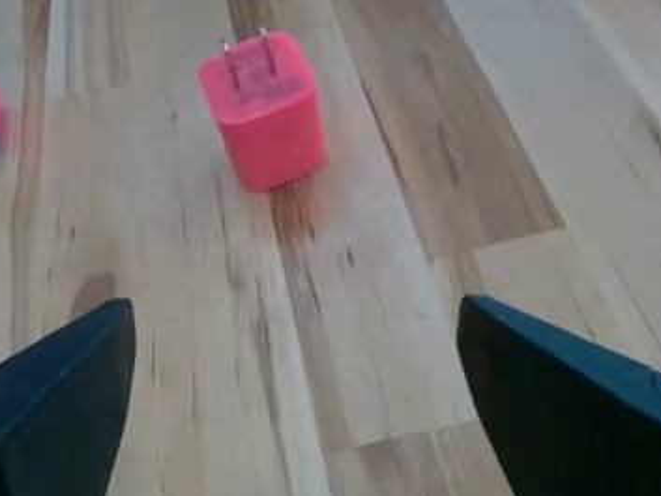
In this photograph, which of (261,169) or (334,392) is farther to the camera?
(261,169)

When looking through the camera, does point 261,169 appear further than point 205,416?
Yes

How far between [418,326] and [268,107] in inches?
3.12

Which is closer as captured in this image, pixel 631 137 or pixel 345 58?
pixel 631 137

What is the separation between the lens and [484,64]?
233mm

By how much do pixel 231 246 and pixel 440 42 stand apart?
0.118 metres

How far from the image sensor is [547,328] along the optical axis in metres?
0.096

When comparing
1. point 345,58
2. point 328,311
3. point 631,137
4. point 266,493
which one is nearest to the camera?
point 266,493

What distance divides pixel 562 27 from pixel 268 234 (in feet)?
0.457

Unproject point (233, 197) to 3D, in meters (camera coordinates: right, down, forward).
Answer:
(-0.035, -0.018, 0.214)

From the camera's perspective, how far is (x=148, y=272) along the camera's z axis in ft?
0.663

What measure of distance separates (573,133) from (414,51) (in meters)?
0.068

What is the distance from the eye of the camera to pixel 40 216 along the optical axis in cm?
21.9

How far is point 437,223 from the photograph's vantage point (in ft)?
0.660

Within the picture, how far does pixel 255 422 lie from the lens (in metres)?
0.174

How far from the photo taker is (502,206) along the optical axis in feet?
0.663

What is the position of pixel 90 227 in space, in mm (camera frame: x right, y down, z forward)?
(-88, -7, 213)

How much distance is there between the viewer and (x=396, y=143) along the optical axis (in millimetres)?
219

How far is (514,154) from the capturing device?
212mm

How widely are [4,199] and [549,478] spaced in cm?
21.4

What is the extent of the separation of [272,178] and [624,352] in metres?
0.116

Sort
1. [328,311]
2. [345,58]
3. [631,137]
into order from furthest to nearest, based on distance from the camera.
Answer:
[345,58]
[631,137]
[328,311]

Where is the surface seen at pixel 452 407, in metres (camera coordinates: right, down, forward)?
(0.032, 0.043, 0.172)
